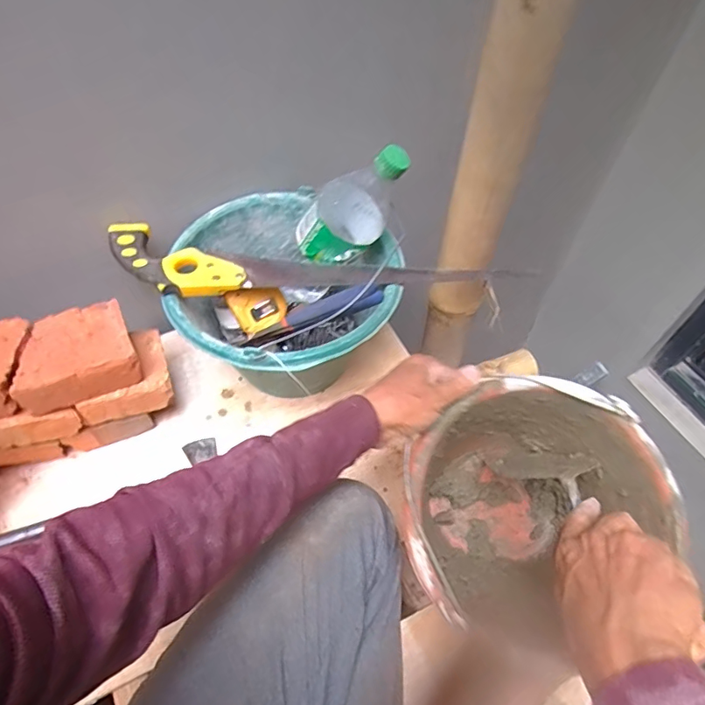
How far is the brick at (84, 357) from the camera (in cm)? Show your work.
Opposite edges: (9, 394), (135, 349)
True size: about 15.6 cm
Size in pixels = sqrt((135 - 9)^2 + (394 - 349)^2) = 134 px
Focal length: about 500 px
Distance from the camera = focal length * true size / size in pixels = 500 * 15.6 / 134 = 58.2 cm
